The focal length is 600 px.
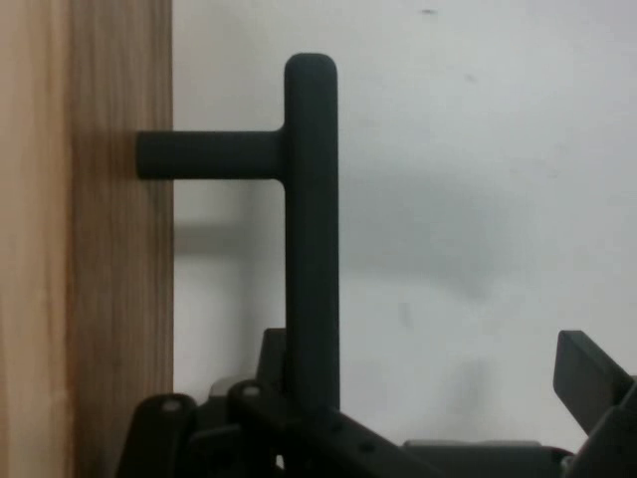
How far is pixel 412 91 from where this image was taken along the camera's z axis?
25.5 cm

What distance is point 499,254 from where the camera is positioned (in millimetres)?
255

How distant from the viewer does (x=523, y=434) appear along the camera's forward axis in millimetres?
255

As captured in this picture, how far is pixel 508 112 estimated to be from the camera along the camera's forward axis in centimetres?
25.5

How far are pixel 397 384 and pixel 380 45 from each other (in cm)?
14.3

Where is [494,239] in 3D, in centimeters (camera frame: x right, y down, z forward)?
(7.4, 0.1, 25.5)

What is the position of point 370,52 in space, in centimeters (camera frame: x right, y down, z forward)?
(2.2, -7.8, 25.4)

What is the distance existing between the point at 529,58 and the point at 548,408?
0.485ft

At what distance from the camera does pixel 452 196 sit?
25.4 cm

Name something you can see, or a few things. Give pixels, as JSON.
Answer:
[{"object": "black handle", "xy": [310, 249]}]

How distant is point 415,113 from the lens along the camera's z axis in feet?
0.835

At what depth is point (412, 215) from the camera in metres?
0.254

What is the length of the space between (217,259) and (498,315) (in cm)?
12.0

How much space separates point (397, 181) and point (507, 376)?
3.70 inches

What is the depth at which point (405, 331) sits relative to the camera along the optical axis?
25.4 centimetres
